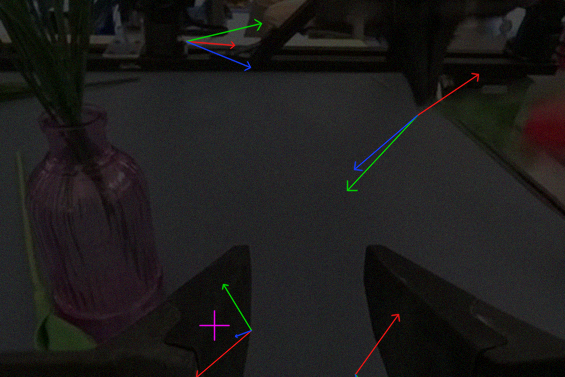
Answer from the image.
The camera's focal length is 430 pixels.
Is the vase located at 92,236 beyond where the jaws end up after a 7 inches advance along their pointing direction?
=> No
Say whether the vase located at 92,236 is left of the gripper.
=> Yes
